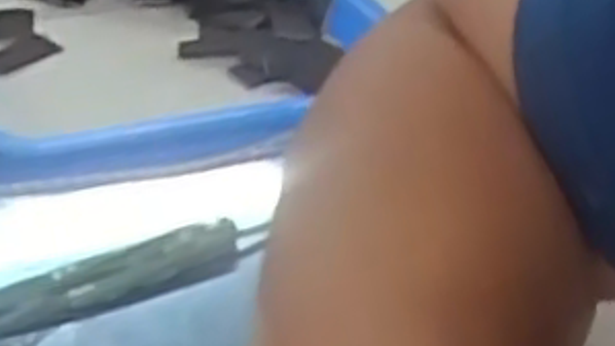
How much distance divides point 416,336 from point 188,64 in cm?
36.2

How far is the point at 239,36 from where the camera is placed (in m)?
0.66

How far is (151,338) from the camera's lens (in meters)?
0.42

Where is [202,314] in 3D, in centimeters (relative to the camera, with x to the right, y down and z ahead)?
(-3.6, 4.9, 42.9)

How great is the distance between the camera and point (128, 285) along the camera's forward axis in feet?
1.46

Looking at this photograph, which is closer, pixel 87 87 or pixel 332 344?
pixel 332 344

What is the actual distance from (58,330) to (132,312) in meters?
0.03

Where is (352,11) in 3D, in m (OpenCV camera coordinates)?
(0.025, -0.088, 0.666)

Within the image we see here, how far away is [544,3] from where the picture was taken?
0.36 metres

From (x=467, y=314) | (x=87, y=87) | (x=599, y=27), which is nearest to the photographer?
(x=467, y=314)

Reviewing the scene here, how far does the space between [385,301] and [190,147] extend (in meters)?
0.23

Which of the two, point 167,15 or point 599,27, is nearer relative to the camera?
point 599,27

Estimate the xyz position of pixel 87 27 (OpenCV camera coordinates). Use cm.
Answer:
(-11.7, -7.7, 66.6)

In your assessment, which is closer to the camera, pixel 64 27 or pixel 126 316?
pixel 126 316

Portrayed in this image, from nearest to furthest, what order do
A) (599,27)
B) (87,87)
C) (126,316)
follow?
(599,27)
(126,316)
(87,87)

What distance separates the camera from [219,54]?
0.64 metres

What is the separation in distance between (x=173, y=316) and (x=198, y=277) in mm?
28

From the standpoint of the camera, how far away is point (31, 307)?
0.43 meters

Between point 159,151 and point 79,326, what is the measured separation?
0.389 ft

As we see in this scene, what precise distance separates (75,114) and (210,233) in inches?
7.11

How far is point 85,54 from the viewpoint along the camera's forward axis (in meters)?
0.64

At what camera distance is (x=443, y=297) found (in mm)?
308

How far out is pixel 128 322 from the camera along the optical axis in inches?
16.79
